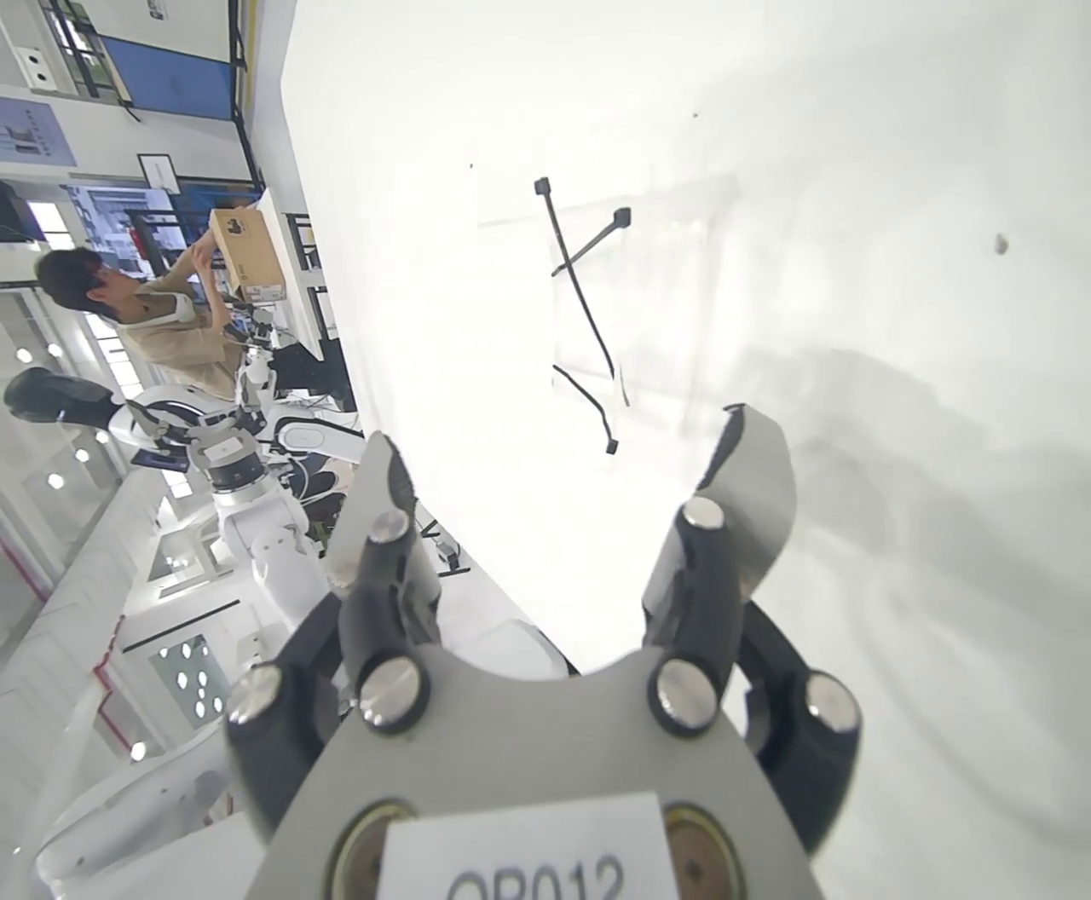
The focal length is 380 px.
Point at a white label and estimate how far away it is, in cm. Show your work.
Pixel: (585, 848)
Endpoints: (385, 846), (666, 846)
Apparent size = 666 - 385 = 281 px
Actual size ~ 3.2 cm
Distance from the camera = focal length * actual size / apparent size = 380 * 3.2 / 281 = 4.3 cm
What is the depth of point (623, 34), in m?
0.138
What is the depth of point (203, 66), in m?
3.218
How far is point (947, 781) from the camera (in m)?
0.115
